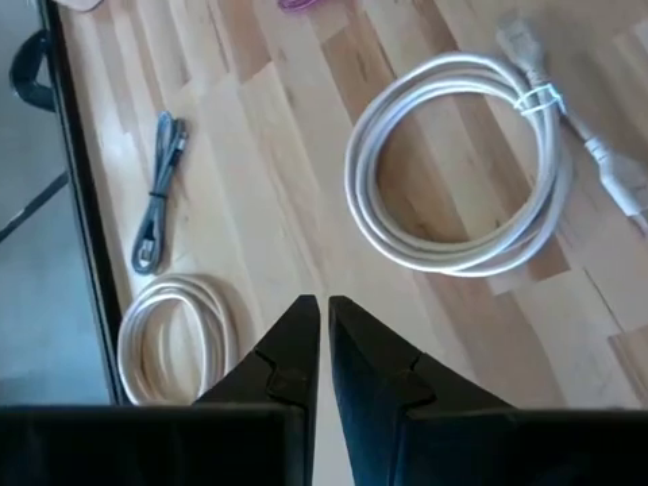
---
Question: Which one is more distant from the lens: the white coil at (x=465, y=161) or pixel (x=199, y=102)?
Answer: pixel (x=199, y=102)

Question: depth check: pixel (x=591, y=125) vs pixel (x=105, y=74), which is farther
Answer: pixel (x=105, y=74)

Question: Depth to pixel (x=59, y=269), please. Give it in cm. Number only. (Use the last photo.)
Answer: 209

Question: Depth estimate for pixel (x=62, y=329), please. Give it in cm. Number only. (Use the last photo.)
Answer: 204

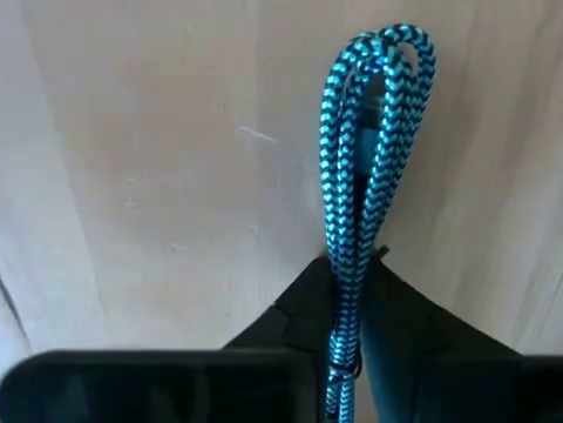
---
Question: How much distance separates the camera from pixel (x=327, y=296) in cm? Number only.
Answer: 8

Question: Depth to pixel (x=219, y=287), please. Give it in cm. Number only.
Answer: 9

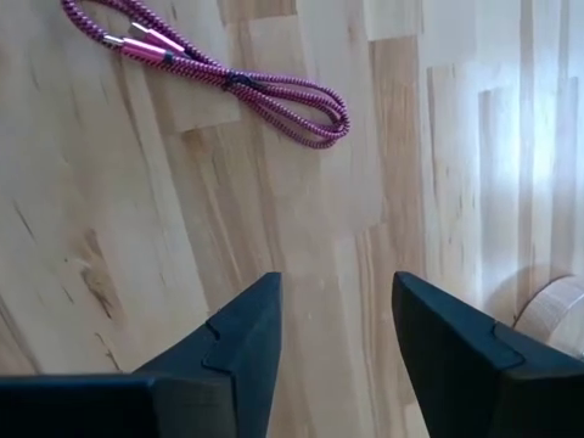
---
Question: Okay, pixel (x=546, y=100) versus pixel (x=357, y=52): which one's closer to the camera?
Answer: pixel (x=357, y=52)

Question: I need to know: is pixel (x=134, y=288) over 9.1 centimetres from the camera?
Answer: Yes

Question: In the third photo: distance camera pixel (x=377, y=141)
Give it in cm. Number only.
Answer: 26

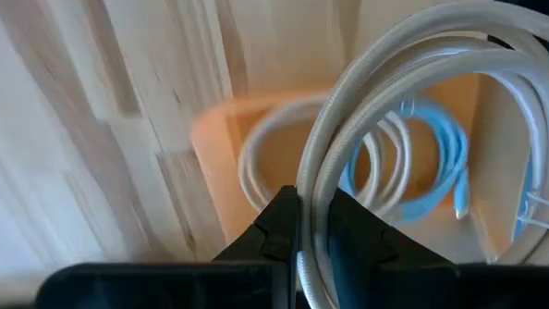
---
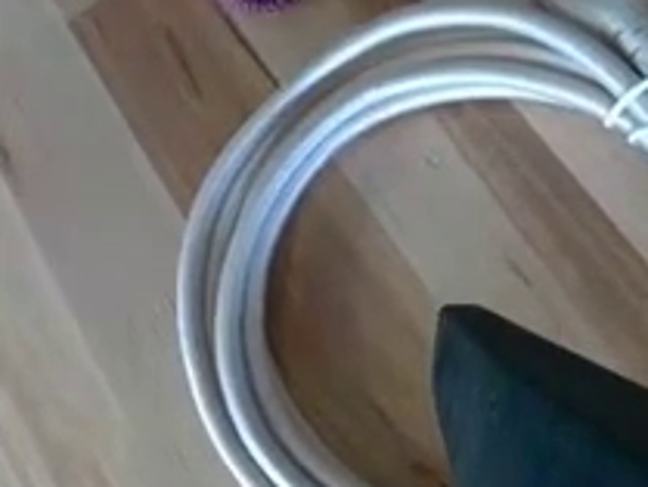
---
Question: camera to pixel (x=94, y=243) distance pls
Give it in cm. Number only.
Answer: 29

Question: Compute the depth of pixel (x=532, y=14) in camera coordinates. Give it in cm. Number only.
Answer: 25

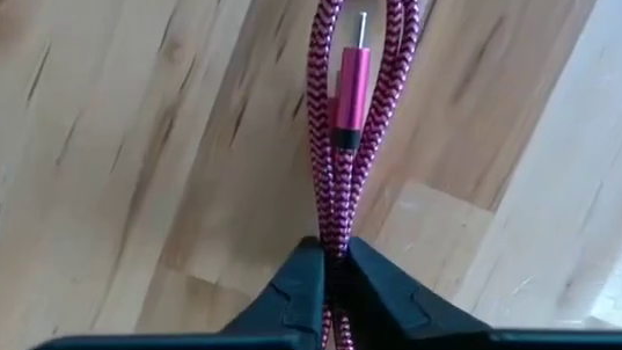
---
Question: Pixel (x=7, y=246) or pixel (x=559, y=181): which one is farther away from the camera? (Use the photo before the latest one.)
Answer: pixel (x=7, y=246)

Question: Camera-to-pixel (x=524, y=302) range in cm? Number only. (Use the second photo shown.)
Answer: 9

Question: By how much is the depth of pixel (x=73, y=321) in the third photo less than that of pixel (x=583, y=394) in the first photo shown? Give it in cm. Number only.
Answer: 4

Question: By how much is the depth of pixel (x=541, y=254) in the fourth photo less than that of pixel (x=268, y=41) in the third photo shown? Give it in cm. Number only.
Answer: 10

